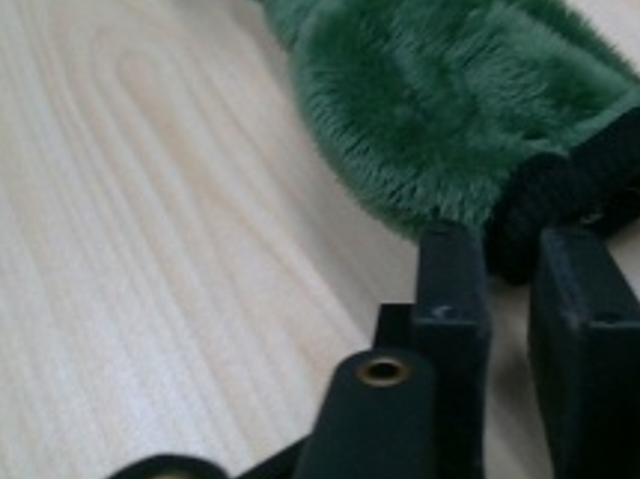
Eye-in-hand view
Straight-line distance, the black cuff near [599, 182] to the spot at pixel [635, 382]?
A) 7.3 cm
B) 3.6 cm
B
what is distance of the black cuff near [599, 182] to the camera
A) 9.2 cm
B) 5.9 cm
A
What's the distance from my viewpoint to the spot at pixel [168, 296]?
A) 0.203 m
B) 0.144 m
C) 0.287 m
B
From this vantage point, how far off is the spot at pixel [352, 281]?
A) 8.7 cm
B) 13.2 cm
B
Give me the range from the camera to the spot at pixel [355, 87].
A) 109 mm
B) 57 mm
A
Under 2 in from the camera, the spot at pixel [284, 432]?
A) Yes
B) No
B
